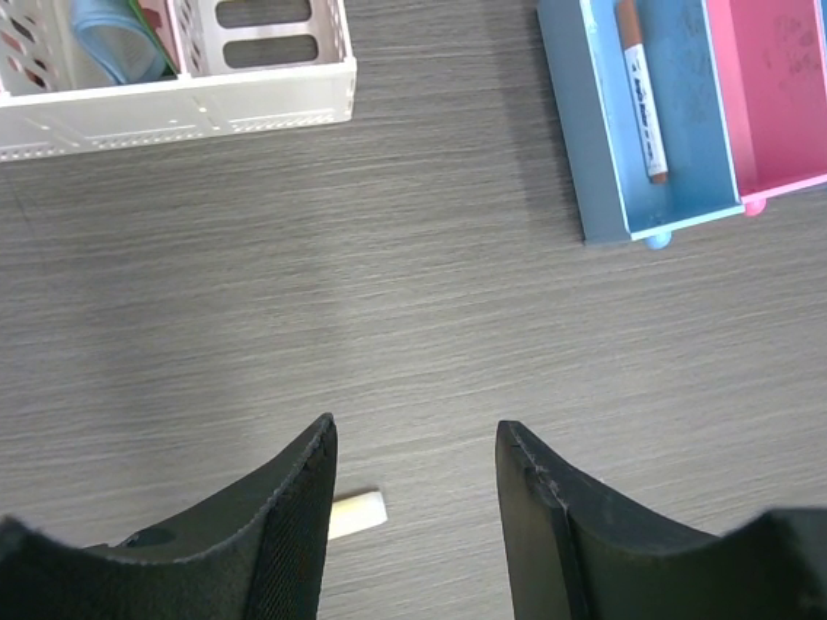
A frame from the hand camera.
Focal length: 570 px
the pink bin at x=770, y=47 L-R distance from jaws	Right 9.1in
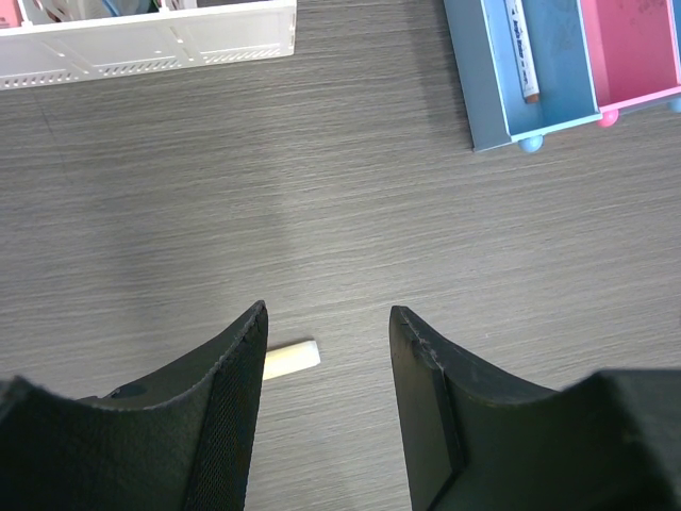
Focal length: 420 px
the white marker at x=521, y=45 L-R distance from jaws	Right 6.5in
